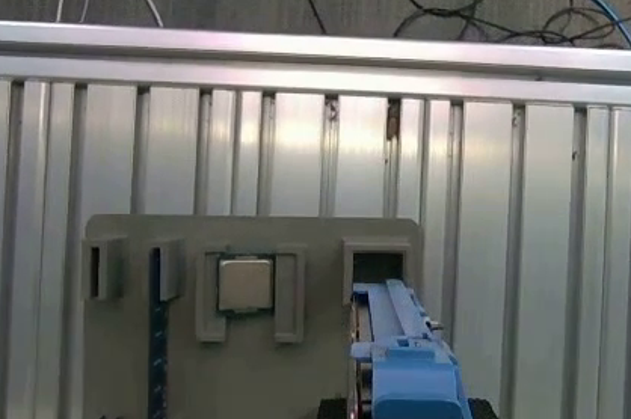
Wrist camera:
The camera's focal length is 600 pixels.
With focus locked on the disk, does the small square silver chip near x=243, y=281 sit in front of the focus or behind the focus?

behind the focus

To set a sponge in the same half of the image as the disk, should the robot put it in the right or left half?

right

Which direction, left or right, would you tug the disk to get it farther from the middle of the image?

right

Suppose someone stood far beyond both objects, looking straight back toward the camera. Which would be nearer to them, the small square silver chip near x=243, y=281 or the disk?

the small square silver chip

